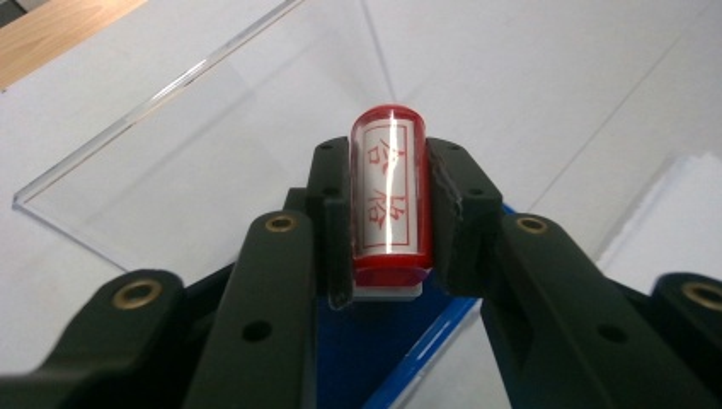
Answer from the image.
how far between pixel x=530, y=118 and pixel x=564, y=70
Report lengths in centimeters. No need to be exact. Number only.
4
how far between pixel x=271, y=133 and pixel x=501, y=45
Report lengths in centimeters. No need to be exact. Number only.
16
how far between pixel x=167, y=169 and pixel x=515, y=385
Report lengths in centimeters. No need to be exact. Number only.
21
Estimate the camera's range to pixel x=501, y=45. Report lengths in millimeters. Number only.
234
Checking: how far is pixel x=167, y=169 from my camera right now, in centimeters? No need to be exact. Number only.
21
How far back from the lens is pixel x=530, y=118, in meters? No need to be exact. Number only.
0.21
